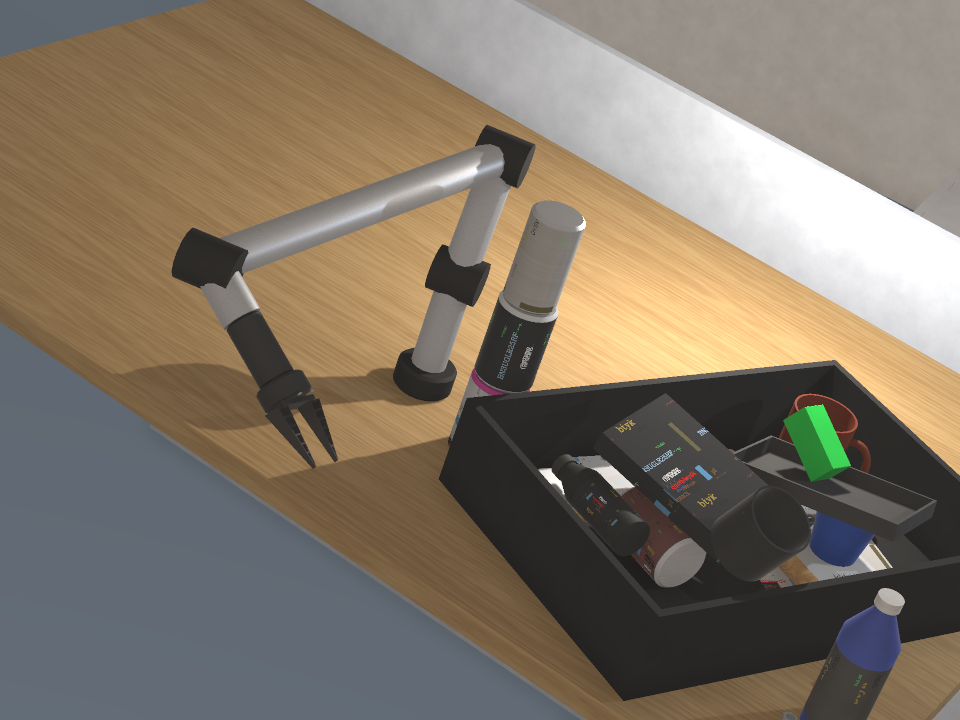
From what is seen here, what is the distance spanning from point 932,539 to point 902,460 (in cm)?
10.9

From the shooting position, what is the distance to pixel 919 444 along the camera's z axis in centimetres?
293.0

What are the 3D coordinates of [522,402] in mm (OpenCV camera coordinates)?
(51, 51, 2748)

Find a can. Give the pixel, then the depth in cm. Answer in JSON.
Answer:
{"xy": [513, 347], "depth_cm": 272.4}

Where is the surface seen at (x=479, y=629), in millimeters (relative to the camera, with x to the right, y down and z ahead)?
(-1, 298, 2556)

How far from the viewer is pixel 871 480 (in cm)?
285.7

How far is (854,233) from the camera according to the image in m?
3.420

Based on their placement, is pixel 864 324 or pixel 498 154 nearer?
pixel 498 154

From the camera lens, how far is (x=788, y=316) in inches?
133.49

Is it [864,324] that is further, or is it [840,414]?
[864,324]

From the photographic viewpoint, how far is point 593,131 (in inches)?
142.24

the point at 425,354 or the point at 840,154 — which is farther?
the point at 840,154

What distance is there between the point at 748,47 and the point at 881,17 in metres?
0.387

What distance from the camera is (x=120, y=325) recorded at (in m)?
2.845

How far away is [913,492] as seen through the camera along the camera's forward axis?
2.832m

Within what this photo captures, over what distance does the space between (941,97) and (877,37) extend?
0.231 metres

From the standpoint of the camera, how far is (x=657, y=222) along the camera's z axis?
138.83 inches

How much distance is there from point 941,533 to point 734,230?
2.525 feet
